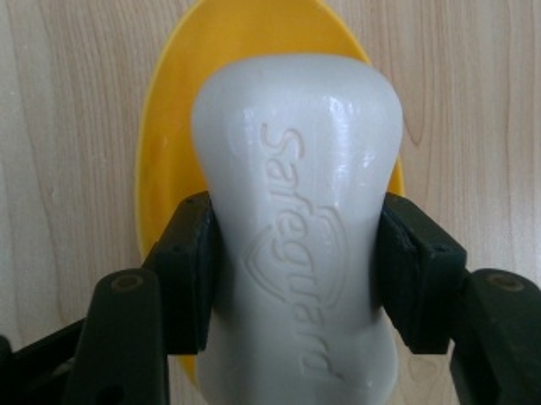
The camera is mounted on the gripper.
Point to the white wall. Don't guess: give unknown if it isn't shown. unknown
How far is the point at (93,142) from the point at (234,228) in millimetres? 95 mm
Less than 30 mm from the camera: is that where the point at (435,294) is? No
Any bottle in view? No
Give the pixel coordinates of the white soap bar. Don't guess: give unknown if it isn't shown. (295,220)
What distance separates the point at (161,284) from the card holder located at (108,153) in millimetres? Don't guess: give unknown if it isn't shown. unknown
